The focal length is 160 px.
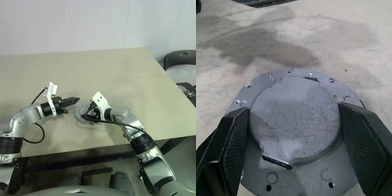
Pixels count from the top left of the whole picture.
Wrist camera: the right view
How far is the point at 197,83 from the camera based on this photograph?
0.627ft

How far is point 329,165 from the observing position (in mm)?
88

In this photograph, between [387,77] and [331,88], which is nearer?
[331,88]

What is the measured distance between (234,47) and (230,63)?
0.033 metres

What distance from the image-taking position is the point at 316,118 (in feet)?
0.327

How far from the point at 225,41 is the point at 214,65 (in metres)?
0.051

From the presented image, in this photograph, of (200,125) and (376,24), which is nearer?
(200,125)

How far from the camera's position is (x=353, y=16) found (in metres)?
0.261

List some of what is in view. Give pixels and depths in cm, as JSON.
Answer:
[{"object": "flat round grey metal lid", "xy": [293, 122], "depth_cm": 9.7}]

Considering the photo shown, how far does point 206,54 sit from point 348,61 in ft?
0.639

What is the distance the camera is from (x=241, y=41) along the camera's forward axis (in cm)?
23.4

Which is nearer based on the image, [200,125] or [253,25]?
[200,125]

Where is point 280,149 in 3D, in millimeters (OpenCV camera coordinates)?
(-7, 28, 87)

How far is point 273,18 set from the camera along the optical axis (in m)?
0.264

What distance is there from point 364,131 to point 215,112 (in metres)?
0.148

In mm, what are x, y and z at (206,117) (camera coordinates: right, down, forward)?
(-93, 21, 163)

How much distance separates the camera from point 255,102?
10.6 centimetres

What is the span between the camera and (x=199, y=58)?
0.714 ft
